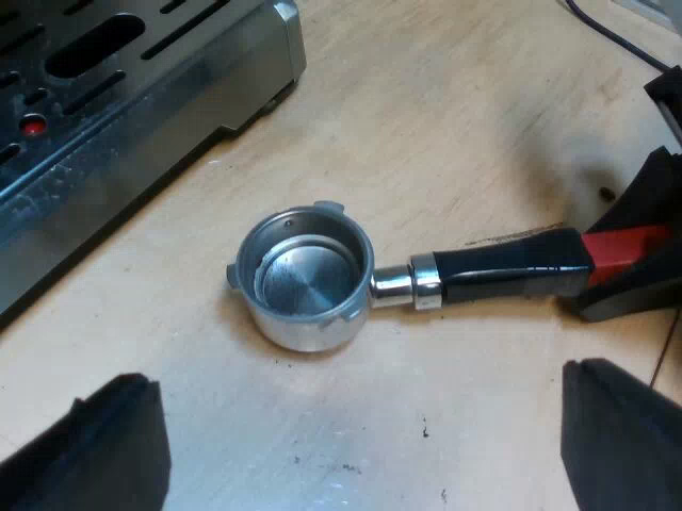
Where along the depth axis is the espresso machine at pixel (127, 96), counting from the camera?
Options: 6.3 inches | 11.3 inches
11.3 inches
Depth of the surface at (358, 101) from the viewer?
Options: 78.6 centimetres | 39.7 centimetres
39.7 centimetres
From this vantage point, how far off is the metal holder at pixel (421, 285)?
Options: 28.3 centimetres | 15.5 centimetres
28.3 centimetres
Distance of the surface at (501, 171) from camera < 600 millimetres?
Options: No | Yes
Yes
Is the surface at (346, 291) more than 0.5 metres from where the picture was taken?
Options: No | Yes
No
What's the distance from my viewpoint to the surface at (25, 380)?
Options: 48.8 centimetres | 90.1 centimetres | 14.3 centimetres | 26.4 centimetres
26.4 centimetres
